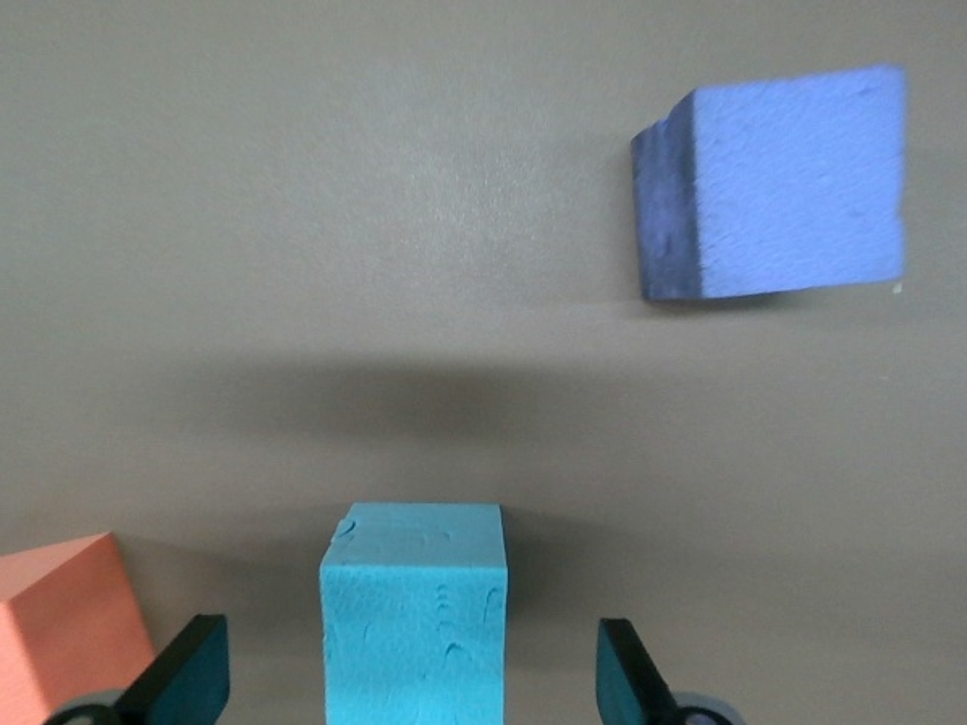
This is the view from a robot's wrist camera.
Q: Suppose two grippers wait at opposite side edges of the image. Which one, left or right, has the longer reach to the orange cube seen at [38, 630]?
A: Right.
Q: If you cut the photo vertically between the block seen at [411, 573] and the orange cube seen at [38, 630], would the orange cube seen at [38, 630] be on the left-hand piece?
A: Yes.
